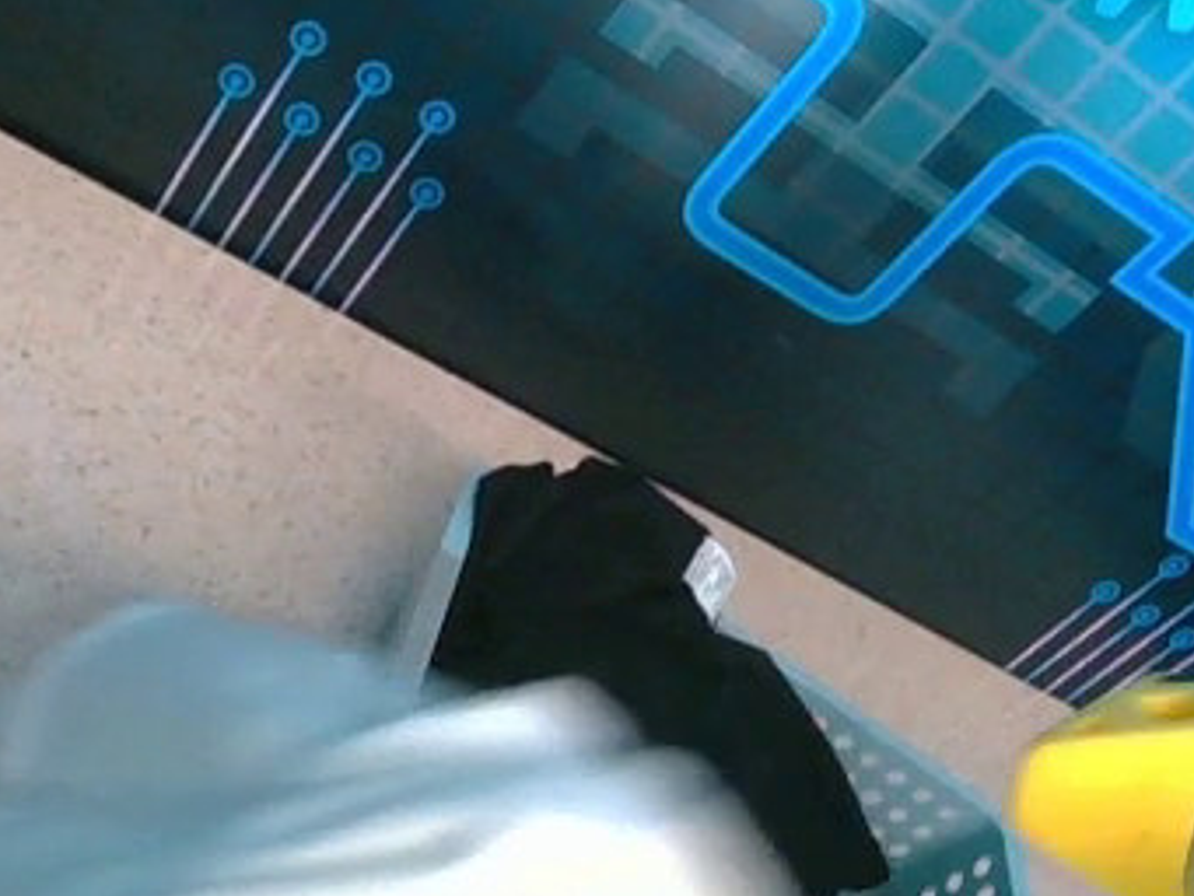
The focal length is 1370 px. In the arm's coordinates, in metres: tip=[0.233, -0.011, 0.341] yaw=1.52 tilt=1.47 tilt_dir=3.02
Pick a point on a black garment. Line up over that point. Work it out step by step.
Black garment: pixel (614, 624)
Spot straight below the gripper: below the picture
Offset right in the picture ≈ 0.191 m
Offset up in the picture ≈ 0.292 m
Picture right, in the arm's axes = (cos(yaw), sin(yaw)) = (cos(1.52), sin(1.52)) = (0.051, 0.999)
Picture up, in the arm's axes = (-sin(yaw), cos(yaw)) = (-0.999, 0.051)
Move = offset right × picture right + offset up × picture up = 0.191 × (0.051, 0.999) + 0.292 × (-0.999, 0.051) = (-0.282, 0.206) m
Target = tip + move = (0.233, -0.011) + (-0.282, 0.206) = (-0.049, 0.195) m
Length of the move = √((-0.282)² + 0.206²) = 0.349 m
Lined up to begin with (within 0.02 m)? 0.349 ≥ 0.02, so no
